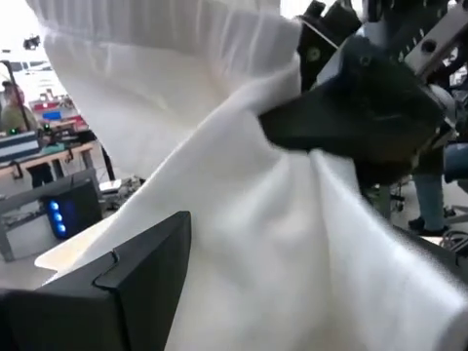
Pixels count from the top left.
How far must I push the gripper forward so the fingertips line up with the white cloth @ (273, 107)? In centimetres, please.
2.9 centimetres
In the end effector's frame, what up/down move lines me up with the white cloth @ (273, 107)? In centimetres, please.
up 3.9 centimetres
